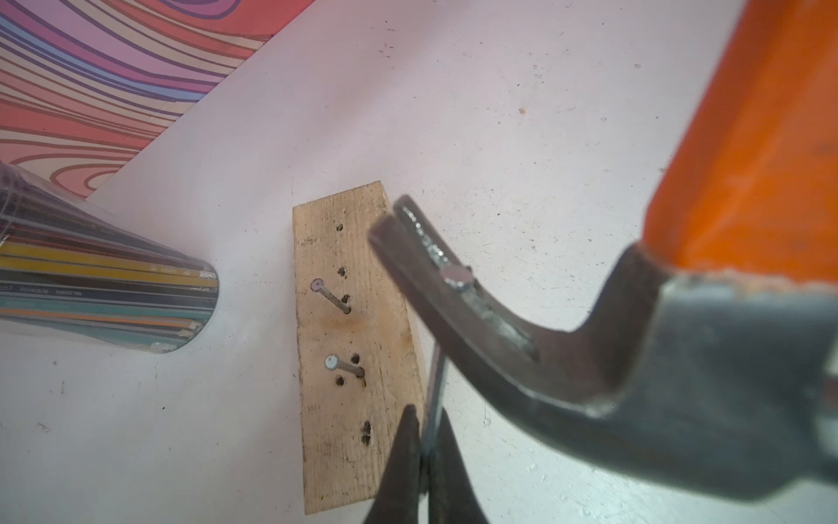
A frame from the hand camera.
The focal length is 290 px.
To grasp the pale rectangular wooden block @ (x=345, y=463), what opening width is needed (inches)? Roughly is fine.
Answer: Approximately 3 inches.
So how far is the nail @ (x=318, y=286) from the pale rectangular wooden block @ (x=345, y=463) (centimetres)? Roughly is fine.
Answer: Somewhere around 10 centimetres.
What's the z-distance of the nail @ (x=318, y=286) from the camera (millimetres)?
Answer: I'd say 166 millimetres.
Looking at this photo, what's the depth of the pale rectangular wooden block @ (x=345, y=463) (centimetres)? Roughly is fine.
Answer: The depth is 17 centimetres.
